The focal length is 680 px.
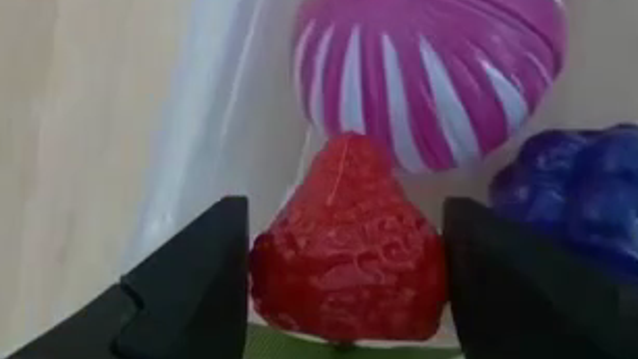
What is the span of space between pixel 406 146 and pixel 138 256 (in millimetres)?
79

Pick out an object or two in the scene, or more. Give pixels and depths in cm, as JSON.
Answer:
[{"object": "strawberry", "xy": [346, 252], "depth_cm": 10.1}, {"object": "striped ball", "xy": [429, 42], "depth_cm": 11.7}]

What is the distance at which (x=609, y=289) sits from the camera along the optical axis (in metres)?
0.07

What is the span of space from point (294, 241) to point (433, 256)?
2.1cm

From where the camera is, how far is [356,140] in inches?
4.41

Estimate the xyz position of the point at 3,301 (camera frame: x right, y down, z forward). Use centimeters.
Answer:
(-7.9, 3.0, 16.7)

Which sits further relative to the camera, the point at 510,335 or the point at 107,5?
the point at 107,5

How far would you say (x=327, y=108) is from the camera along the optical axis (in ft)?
0.41

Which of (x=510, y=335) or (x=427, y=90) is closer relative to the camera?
(x=510, y=335)

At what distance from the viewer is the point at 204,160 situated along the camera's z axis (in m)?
0.17

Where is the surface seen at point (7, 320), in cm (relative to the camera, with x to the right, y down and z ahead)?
(-7.7, 3.5, 16.7)

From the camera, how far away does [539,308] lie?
77 mm

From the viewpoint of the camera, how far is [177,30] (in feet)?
0.55

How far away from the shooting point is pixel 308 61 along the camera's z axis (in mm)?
125

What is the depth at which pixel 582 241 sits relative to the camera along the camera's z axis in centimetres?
11.5

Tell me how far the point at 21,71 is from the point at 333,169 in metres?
0.10

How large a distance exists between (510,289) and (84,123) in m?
0.12

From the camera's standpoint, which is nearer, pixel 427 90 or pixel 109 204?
pixel 427 90
